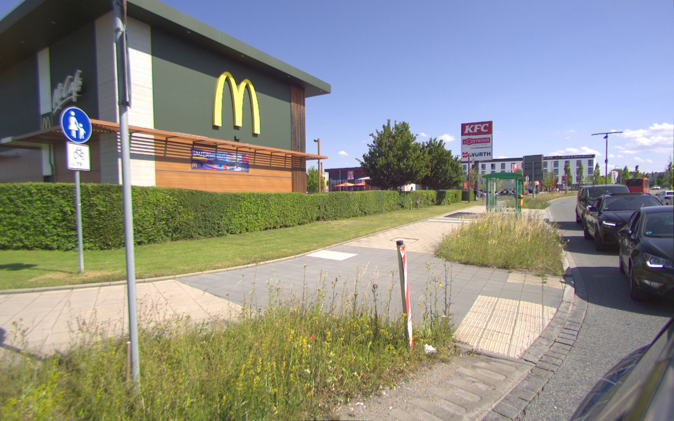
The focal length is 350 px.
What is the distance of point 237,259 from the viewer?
25.8ft

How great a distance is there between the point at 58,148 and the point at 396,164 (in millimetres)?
19928

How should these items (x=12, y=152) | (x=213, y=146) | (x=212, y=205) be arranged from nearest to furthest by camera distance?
(x=212, y=205)
(x=213, y=146)
(x=12, y=152)

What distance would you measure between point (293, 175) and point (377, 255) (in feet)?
53.7

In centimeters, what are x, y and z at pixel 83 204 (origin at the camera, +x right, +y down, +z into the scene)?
(-644, -5, 901)

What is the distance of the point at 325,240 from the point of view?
11096 millimetres

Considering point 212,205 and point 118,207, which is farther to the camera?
point 212,205

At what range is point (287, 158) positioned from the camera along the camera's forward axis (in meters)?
23.9

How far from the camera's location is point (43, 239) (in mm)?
8922

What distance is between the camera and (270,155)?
2247 cm

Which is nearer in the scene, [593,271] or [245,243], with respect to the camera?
[593,271]

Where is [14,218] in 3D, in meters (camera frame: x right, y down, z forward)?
(-8.03, 0.29, 8.81)

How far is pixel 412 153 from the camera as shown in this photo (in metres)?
24.9

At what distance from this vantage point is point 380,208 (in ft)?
73.2

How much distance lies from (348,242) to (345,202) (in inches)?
299

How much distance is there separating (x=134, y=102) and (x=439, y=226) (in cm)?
1399

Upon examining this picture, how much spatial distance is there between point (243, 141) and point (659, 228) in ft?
60.4

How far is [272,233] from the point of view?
12.4m

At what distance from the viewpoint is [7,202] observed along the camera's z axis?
8731 mm

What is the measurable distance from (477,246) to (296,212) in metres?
8.17

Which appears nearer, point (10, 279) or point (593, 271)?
point (10, 279)

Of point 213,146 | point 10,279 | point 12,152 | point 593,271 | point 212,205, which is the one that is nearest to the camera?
point 10,279

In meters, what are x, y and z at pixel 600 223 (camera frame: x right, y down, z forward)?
(8.25, 0.49, 10.74)
